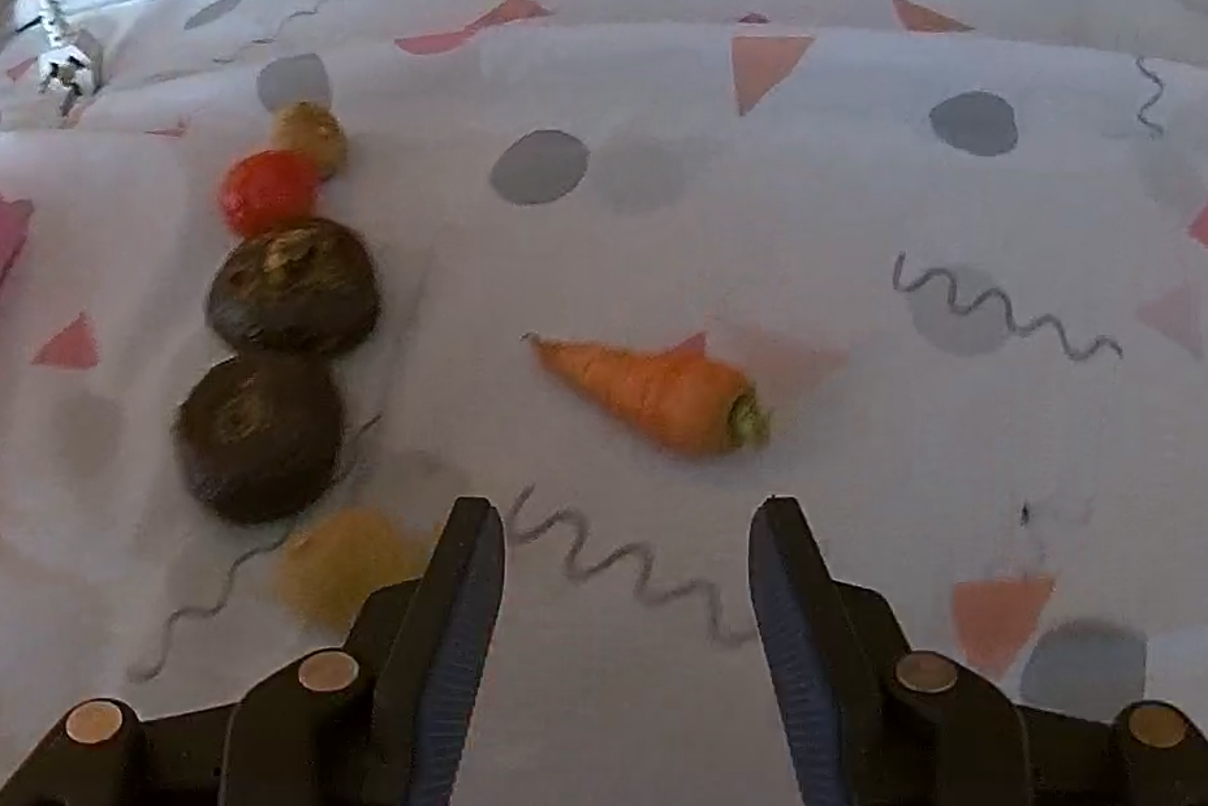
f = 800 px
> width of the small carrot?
Just about 18 millimeters.
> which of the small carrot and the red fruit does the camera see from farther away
The farther one is the red fruit.
